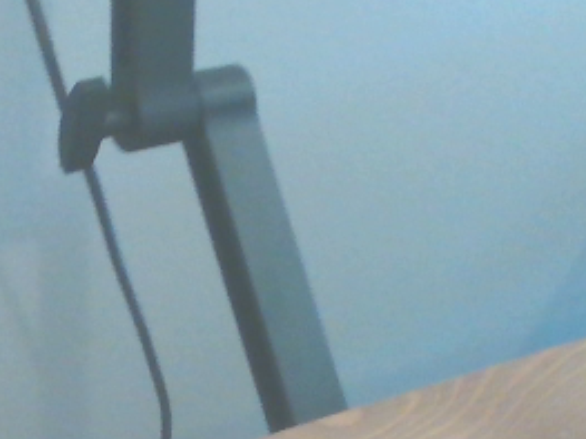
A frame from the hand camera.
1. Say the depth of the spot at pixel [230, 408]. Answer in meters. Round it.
0.85 meters
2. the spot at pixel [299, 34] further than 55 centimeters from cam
Yes
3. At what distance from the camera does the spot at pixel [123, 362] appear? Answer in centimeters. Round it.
78 centimeters
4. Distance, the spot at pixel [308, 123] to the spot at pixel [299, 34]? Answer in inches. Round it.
2 inches
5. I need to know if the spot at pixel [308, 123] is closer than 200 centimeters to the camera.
Yes
